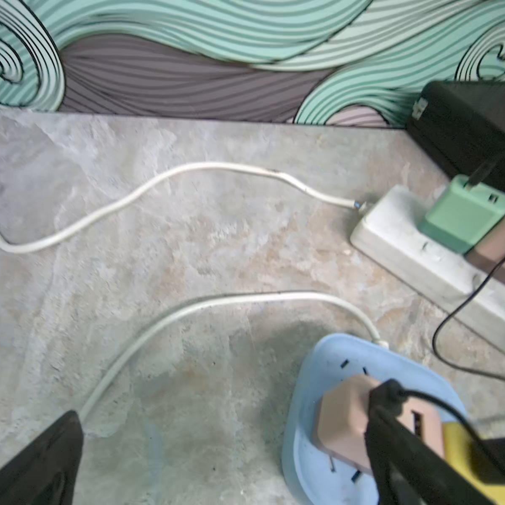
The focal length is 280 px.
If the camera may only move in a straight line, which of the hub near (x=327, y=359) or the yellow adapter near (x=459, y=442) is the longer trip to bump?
the hub
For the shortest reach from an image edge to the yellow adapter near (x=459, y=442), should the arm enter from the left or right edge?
right
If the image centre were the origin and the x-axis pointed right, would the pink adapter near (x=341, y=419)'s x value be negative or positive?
positive
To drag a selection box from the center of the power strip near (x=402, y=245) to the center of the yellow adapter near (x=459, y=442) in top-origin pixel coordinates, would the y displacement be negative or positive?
positive
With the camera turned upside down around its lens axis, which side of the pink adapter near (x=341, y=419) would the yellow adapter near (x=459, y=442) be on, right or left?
left
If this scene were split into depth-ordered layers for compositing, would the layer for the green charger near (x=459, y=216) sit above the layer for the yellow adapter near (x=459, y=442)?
no
